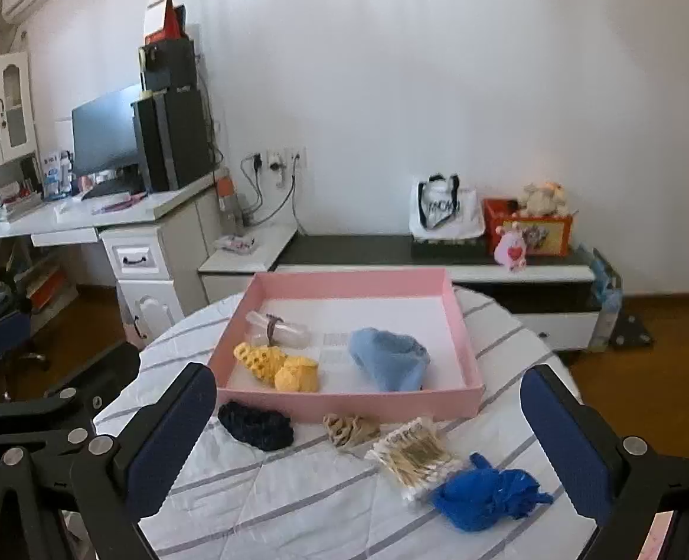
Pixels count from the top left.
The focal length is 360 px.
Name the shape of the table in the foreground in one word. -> Round
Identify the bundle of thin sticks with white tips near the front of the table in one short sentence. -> It is a pack of cotton swabs.
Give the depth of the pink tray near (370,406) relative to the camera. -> About 33.4 cm.
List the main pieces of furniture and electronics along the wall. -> Desk, monitor, computer tower, low cabinet
